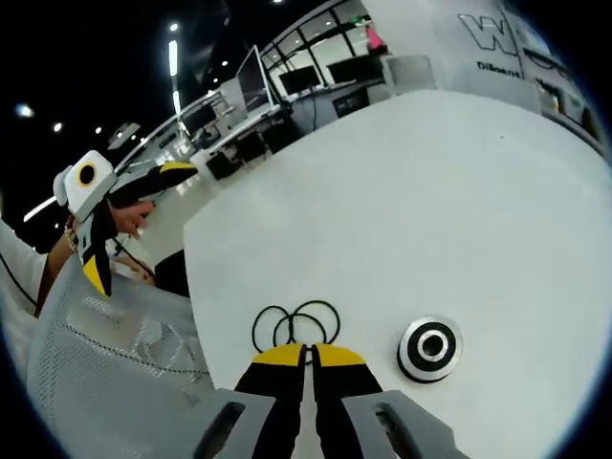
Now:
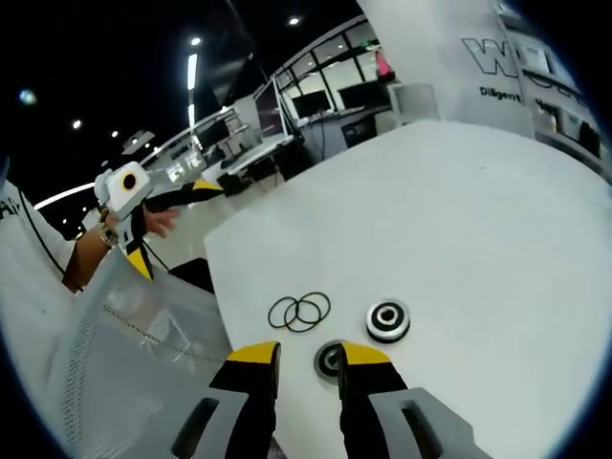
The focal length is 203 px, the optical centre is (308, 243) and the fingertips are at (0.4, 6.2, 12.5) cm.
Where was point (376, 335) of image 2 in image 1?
[412, 373]
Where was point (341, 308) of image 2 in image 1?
[354, 326]
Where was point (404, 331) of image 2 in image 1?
[451, 369]
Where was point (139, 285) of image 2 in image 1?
[98, 301]
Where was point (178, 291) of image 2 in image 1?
[147, 299]
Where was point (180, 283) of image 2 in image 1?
[149, 289]
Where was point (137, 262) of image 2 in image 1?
[91, 273]
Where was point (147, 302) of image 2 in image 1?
[111, 319]
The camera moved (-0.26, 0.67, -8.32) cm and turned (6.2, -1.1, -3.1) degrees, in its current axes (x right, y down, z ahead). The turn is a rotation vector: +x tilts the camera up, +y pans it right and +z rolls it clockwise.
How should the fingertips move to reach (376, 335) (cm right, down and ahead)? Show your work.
Same point in image 1: (412, 373)
Lens distortion: too large to triangulate
Estimated depth ≈ 16.2 cm
Right of the camera ≈ 6.1 cm
Down from the camera ≈ 8.3 cm
Offset = (right, down, depth) - fingertips = (6.1, 8.3, 16.2) - (0.4, 6.2, 12.5) = (5.7, 2.1, 3.7) cm
Between the fingers? no
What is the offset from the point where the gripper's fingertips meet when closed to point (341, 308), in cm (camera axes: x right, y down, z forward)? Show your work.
Same point in image 1: (354, 326)
Lens distortion: small
With the camera's turn undone = (354, 326) rotated by (-6.2, 1.1, 3.1) degrees = (355, 356)
Parallax in y = 356 - 308 = 48 px
Pixels from centre = 356 - 243 = 113 px
Depth = (focal length * move down - pixels from centre * move ahead) / parallax = (203 * 0.67 - 113 * (-8.32)) / 48 = (136.01 - (-940.16)) / 48 = 1076.17 / 48 = 22.4 cm
Right of the camera ≈ 3.9 cm
Down from the camera ≈ 7.6 cm
Offset = (right, down, depth) - fingertips = (3.9, 7.6, 22.4) - (0.4, 6.2, 12.5) = (3.5, 1.4, 9.9) cm
Between the fingers? no
